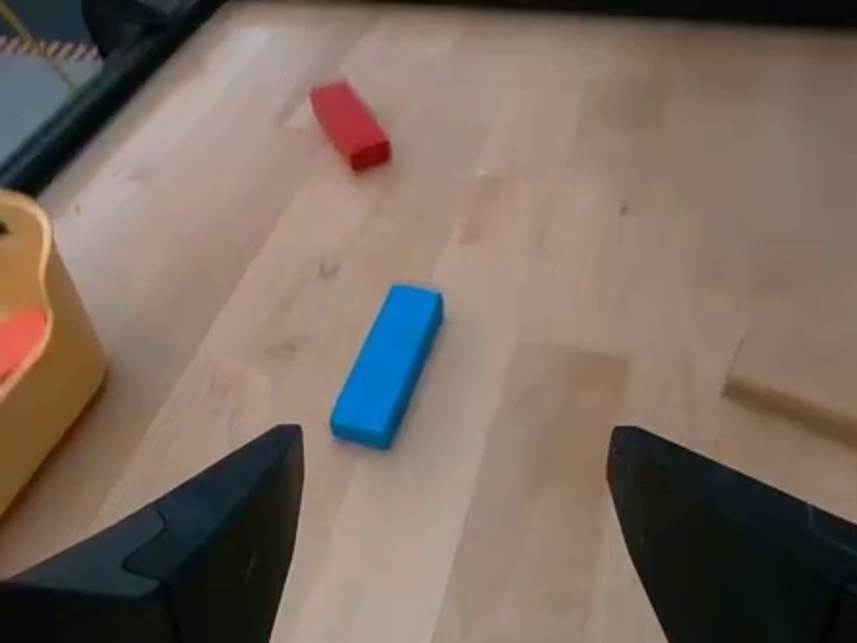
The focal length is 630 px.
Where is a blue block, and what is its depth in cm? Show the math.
Position in the image: (368, 409)
Edges: (360, 353), (417, 376)
Span in pixels = √((417 − 360)² + (376 − 353)²) = 61 px
Actual span ≈ 2.6 cm
Depth = focal length × actual span / span in pixels = 630 × 2.6 / 61 = 26.9 cm
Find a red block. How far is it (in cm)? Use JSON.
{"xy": [356, 134], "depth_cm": 35.8}
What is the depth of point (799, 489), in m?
0.225
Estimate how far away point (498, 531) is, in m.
0.228
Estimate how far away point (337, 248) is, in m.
0.325
